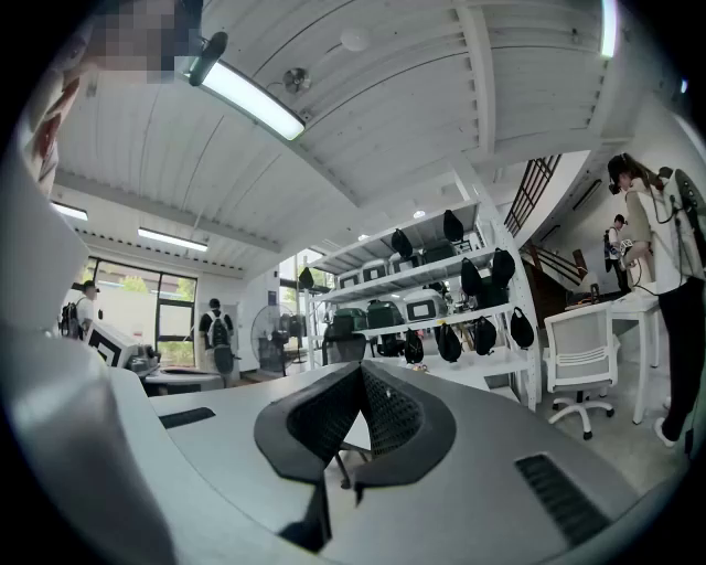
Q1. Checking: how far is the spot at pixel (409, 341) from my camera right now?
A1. 116 centimeters or so.

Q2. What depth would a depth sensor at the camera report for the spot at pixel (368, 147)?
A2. Somewhere near 159 centimeters.

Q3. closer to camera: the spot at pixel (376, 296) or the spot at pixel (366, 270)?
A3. The spot at pixel (366, 270), by the look of it.

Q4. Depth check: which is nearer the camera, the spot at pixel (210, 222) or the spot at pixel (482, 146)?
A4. The spot at pixel (482, 146), by the look of it.

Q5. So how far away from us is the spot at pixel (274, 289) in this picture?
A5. 471 centimeters or so.

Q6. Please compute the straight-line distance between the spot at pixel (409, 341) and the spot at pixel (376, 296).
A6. They're about 94 centimeters apart.

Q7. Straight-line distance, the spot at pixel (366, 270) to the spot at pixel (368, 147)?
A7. Close to 141 centimeters.

